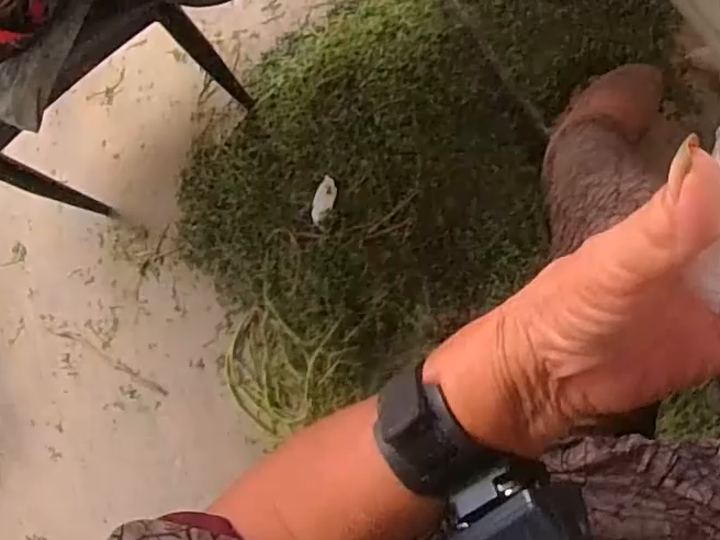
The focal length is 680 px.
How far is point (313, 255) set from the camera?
3.274ft

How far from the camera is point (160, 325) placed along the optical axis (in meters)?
1.094

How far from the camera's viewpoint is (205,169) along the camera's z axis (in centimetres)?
109.1

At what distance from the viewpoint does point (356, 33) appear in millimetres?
1005

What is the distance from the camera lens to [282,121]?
41.70 inches

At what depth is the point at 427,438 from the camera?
0.237m

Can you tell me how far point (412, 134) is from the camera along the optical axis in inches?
37.08

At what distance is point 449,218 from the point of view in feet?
3.035

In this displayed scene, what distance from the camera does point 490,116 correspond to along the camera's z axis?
2.927ft
